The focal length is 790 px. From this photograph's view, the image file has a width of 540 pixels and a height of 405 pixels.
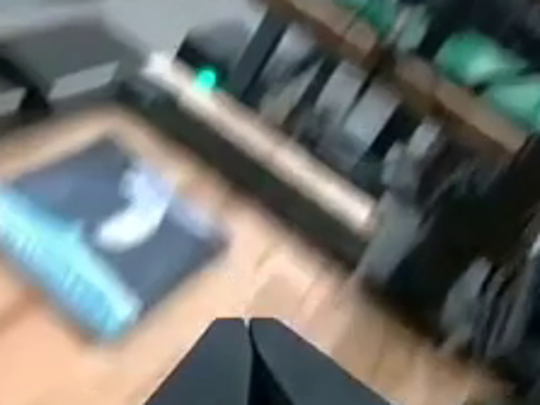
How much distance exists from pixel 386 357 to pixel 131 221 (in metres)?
0.256

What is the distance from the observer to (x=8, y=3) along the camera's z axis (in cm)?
318.5

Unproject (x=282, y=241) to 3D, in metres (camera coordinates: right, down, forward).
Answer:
(0.009, 0.038, 0.779)

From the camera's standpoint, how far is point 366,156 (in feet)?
10.386

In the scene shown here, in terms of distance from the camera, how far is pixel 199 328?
0.592m

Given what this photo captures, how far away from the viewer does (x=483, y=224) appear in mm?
733

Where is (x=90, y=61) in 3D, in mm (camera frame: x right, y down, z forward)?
(-731, -566, 3121)

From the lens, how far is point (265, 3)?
1.836 m

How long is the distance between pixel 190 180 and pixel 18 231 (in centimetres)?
25.2

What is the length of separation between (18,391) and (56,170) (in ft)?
0.795

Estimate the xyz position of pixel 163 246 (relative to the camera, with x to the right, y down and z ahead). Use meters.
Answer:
(-0.089, 0.036, 0.640)

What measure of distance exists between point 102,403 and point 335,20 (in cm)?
149.3

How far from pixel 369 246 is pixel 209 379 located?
747 millimetres

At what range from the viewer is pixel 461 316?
787 mm

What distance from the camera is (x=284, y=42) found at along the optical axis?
6.431 feet

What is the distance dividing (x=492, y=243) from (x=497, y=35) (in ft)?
5.048

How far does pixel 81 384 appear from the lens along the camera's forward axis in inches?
18.83

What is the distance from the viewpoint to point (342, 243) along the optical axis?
81.4 centimetres
